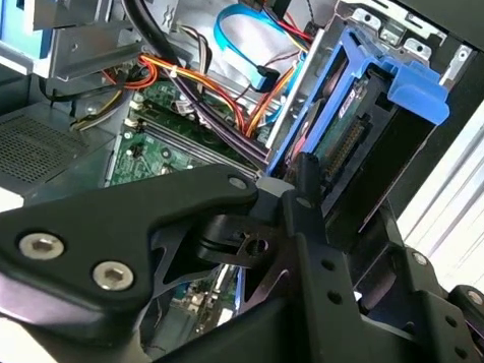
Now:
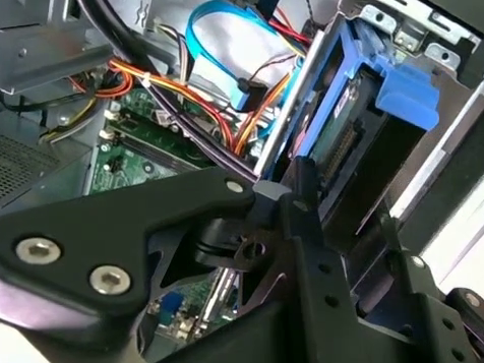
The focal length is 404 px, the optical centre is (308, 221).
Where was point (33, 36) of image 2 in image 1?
[82, 33]
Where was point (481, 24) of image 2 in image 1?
[446, 24]
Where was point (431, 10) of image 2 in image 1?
[407, 12]
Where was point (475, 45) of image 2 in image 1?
[442, 39]
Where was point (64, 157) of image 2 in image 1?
[92, 143]
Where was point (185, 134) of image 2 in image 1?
[201, 121]
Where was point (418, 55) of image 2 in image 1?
[399, 48]
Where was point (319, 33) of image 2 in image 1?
[320, 31]
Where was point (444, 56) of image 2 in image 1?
[419, 48]
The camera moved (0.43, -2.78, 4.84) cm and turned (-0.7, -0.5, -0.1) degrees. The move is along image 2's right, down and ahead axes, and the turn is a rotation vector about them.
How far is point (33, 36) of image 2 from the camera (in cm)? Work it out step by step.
In image 1: (82, 33)
Lens distortion: small
With the camera's turn undone = (82, 33) rotated by (0.7, 0.5, 0.1) degrees = (86, 27)
Shift in x = 86 - 33 = 53 px
Pixels from centre = 86 - 308 = -222 px
Depth = (focal length · move right - pixels from centre · move ahead) / shift = (404 · 0.43 - (-222) · 4.84) / 53 = (173.72 - (-1074.48)) / 53 = 1248.2 / 53 = 23.6 cm
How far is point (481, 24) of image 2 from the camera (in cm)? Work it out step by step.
In image 1: (446, 24)
Lens distortion: small
With the camera's turn undone = (446, 24) rotated by (0.7, 0.5, 0.1) degrees = (451, 17)
Shift in x = 451 - 481 = -30 px
Pixels from centre = 451 - 308 = 143 px
Depth = (focal length · move right - pixels from centre · move ahead) / shift = (404 · 0.43 - 143 · 4.84) / (-30) = (173.72 - 692.12) / (-30) = -518.4 / (-30) = 17.3 cm
